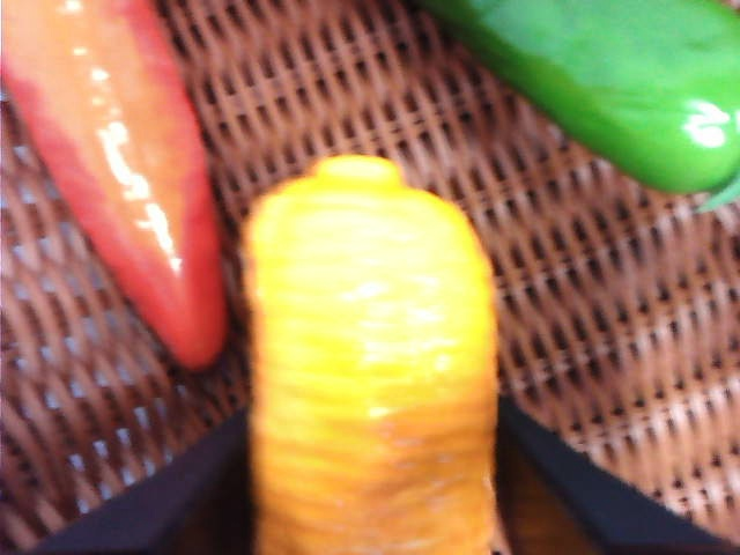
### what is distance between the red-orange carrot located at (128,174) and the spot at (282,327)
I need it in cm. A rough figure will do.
5

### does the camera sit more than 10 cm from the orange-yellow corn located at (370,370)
No

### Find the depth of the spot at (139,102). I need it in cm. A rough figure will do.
11

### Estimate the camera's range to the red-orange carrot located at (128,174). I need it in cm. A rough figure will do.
11

